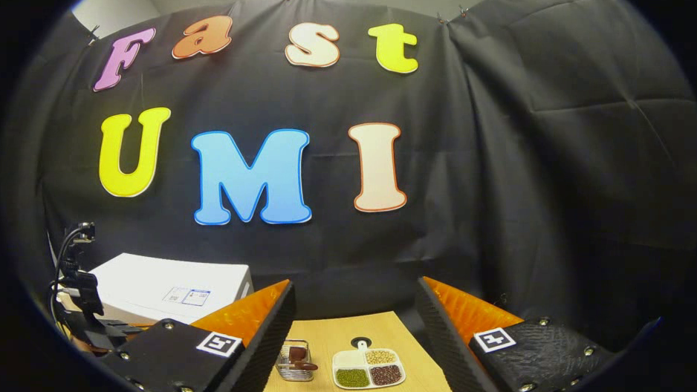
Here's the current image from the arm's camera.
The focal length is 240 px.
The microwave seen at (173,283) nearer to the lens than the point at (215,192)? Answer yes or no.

yes

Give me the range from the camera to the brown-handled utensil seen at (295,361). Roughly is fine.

About 372mm.

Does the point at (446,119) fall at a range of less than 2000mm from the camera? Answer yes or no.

yes

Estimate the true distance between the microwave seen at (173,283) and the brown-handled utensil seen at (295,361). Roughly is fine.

Close to 312mm.

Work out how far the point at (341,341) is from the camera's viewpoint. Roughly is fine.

About 522mm.

